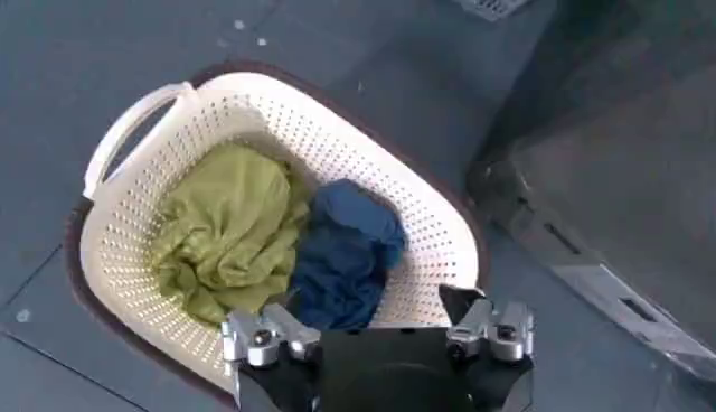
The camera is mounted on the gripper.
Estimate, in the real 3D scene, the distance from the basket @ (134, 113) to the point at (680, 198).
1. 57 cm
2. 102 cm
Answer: 1. 57 cm
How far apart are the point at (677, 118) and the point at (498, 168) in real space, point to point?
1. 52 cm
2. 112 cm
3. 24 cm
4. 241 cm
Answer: 3. 24 cm
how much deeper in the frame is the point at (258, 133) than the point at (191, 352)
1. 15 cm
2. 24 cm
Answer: 1. 15 cm
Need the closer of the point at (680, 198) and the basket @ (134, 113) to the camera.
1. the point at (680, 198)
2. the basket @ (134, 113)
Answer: 2. the basket @ (134, 113)
